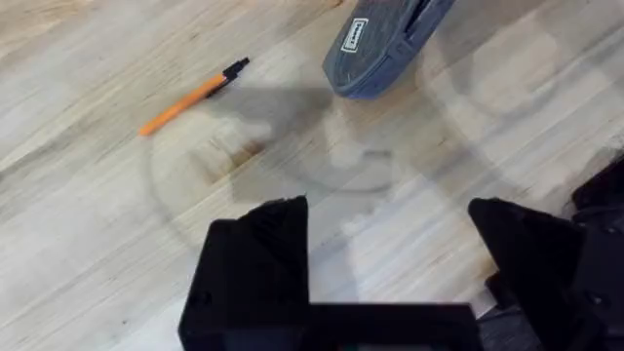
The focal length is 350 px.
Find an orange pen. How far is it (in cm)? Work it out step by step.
Position in the image: (219, 81)
Edge pixels: (140, 134), (248, 61)
Span in pixels = √((248 - 140)² + (134 - 61)²) = 130 px
Real span ≈ 14.7 cm
Depth = focal length × real span / span in pixels = 350 × 14.7 / 130 = 39.6 cm
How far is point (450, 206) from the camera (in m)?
0.469
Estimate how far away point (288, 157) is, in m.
0.427
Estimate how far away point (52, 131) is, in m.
0.384
